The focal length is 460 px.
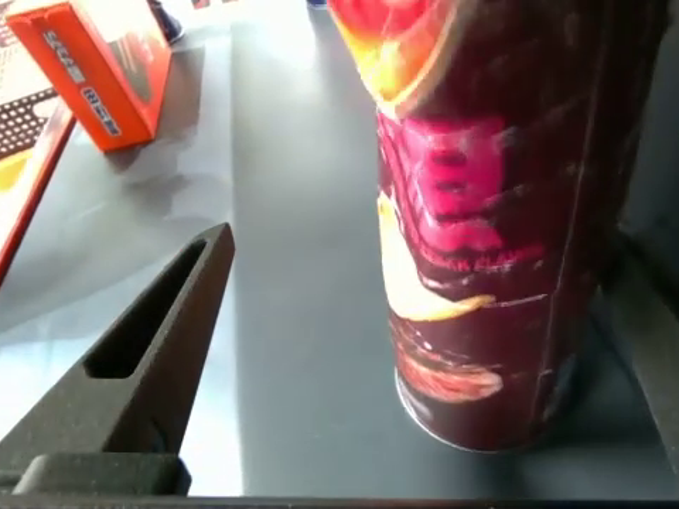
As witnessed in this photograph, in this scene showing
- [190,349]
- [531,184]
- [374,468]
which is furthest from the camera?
[374,468]

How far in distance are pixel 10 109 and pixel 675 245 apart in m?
0.735

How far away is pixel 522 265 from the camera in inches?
3.46

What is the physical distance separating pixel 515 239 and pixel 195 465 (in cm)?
16.7

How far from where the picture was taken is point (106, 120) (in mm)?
341

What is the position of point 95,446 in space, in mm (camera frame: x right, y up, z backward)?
(-34, -27, -68)

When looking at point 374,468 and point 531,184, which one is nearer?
point 531,184

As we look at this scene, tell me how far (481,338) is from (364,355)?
10.7cm

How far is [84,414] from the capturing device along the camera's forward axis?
73mm

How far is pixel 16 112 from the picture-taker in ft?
2.050

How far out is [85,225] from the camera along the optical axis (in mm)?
311

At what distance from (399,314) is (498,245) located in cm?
4.3

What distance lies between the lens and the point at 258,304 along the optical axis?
244 mm

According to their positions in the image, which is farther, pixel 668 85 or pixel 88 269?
pixel 88 269

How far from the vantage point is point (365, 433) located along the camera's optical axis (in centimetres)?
18.5

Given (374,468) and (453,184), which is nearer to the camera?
(453,184)

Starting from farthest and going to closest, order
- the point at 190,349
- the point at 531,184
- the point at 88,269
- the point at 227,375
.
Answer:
the point at 88,269, the point at 227,375, the point at 190,349, the point at 531,184

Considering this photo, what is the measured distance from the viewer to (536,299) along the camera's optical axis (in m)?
0.097

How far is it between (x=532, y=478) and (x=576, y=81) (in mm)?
148

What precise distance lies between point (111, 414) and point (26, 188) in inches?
13.27

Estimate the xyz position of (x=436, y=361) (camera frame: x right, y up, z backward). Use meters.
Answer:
(0.026, -0.029, -0.123)

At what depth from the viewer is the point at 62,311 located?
0.264 m

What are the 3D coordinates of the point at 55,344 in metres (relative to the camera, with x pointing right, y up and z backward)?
(-0.145, -0.046, -0.250)
